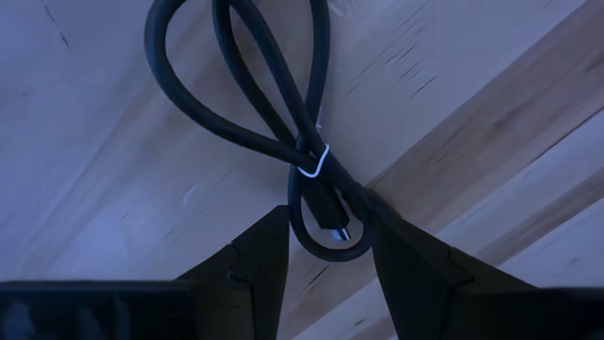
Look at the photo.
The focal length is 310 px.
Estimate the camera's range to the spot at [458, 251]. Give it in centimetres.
Relative to the camera, the spot at [458, 251] sits at a depth of 7.2 centimetres.
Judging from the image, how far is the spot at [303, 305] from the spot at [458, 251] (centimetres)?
Going straight from the spot at [303, 305] to the spot at [458, 251] covers 9.4 centimetres.
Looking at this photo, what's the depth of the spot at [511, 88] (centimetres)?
Seen from the camera, the spot at [511, 88] lies at a depth of 11.0 centimetres.
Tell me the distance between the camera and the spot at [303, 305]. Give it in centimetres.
The scene depth at the spot at [303, 305] is 14.6 centimetres.
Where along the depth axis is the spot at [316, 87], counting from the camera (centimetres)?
From the viewpoint of this photo, the spot at [316, 87] is 9.8 centimetres away.
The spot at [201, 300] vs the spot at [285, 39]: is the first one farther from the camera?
no
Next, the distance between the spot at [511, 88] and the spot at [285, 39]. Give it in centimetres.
The straight-line distance between the spot at [511, 88] and the spot at [285, 39] is 8.3 centimetres.
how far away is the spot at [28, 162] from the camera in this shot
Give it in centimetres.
The range from the camera to the spot at [28, 162] is 9.9 centimetres.
